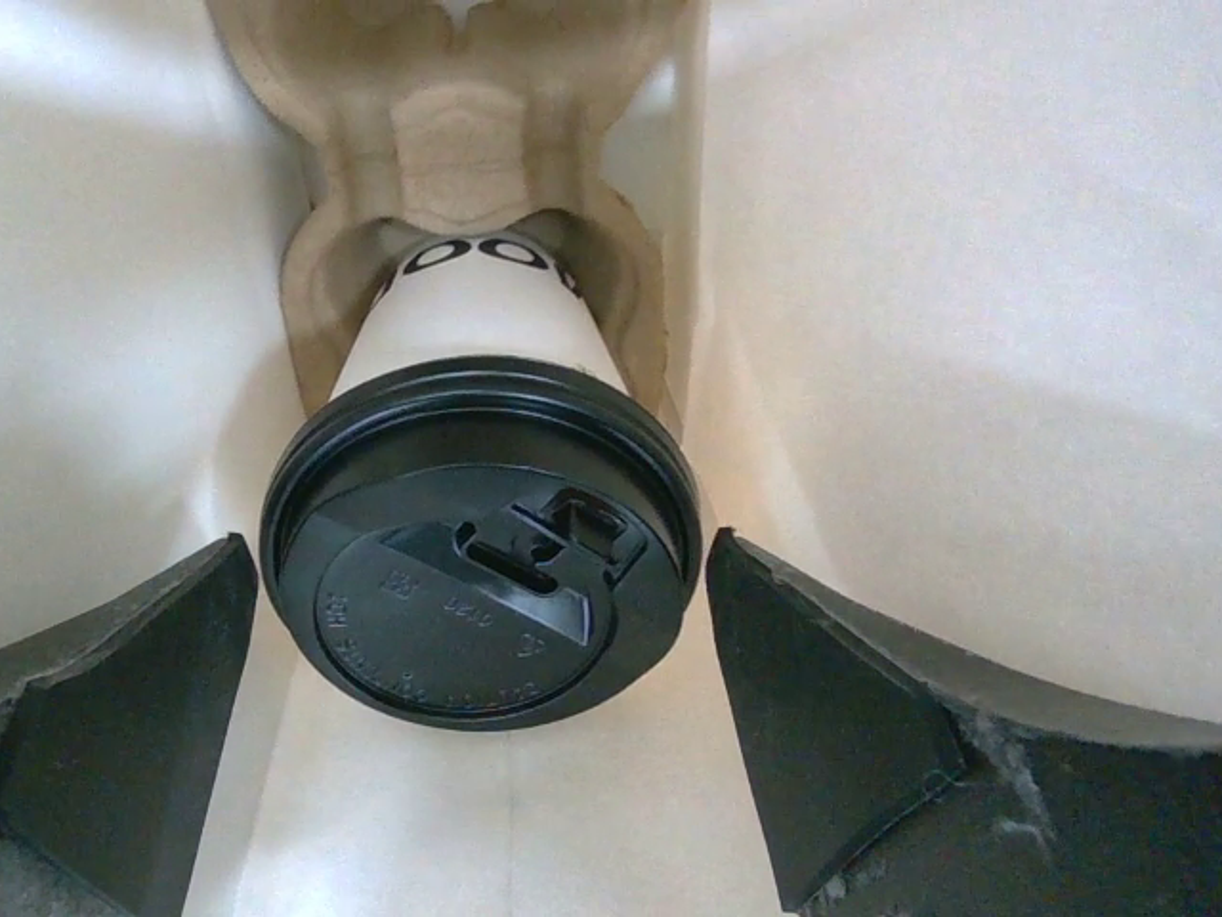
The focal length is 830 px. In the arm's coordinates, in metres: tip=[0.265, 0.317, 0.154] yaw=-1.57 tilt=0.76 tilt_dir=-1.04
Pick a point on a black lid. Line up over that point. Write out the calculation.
Black lid: at (484, 516)
Going straight down, the gripper lands at: (479, 554)
Gap right in the image ≈ -0.012 m
Gap up in the image ≈ 0.022 m
Image right, in the arm's axes = (cos(yaw), sin(yaw)) = (cos(-1.57), sin(-1.57)) = (0.001, -1.000)
Image up, in the arm's axes = (-sin(yaw), cos(yaw)) = (1.000, 0.001)
Move = gap right × image right + gap up × image up = -0.012 × (0.001, -1.000) + 0.022 × (1.000, 0.001) = (0.022, 0.012) m
Target = tip + move = (0.265, 0.317) + (0.022, 0.012) = (0.287, 0.329) m
Distance to move = √(0.022² + 0.012²) = 0.025 m
Lined up to begin with (within 0.02 m)? 0.025 ≥ 0.02, so no
